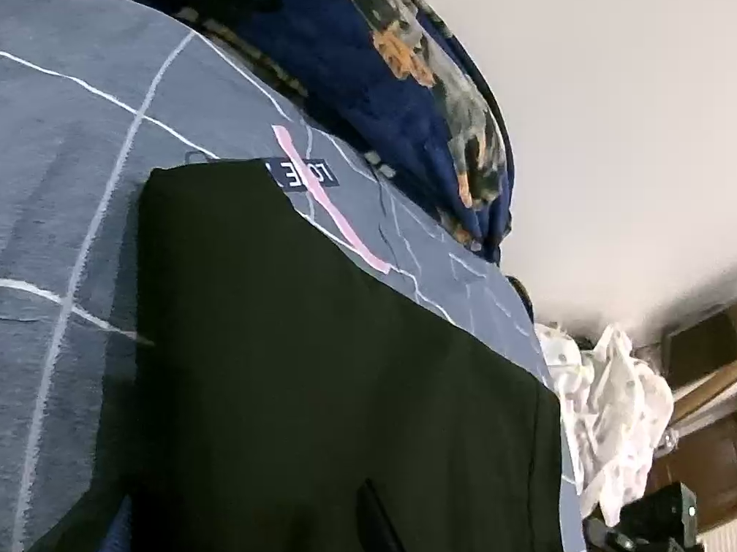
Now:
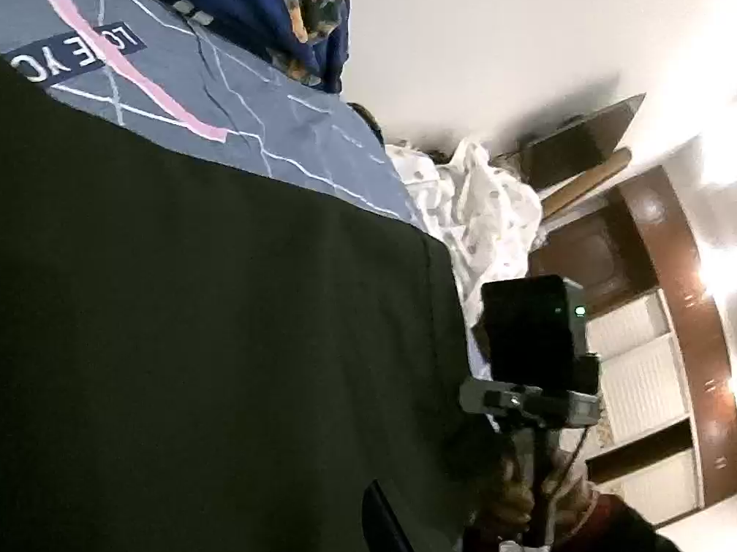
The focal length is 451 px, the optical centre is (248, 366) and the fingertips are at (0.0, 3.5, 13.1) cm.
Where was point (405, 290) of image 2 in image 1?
[513, 414]
